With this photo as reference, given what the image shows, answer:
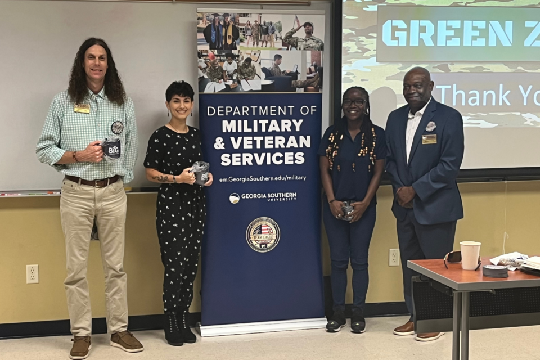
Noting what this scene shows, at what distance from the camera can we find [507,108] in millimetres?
4340

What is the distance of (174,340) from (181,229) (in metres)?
0.71

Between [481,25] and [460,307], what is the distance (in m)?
2.46

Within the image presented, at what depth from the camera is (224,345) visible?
3.74 m

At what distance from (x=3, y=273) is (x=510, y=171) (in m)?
3.63

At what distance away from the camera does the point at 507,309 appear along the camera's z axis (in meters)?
2.97

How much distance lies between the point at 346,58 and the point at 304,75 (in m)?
0.38

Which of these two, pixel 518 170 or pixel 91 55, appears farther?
pixel 518 170

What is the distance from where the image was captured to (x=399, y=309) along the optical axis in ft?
14.4

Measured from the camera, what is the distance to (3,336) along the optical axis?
3.92m

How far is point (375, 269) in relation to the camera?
435cm

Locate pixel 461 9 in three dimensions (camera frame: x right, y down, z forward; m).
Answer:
(1.36, -1.22, 4.20)

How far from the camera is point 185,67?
156 inches

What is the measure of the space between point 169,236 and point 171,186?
315 mm

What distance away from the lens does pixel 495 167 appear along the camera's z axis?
14.3ft

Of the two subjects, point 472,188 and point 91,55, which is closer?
point 91,55

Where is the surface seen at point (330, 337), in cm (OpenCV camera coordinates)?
(40, 104, 388)

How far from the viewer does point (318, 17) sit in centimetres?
389

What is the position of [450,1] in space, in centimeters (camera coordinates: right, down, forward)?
(129, -127, 420)

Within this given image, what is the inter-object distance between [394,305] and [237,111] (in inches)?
73.3

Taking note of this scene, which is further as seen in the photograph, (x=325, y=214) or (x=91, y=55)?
(x=325, y=214)
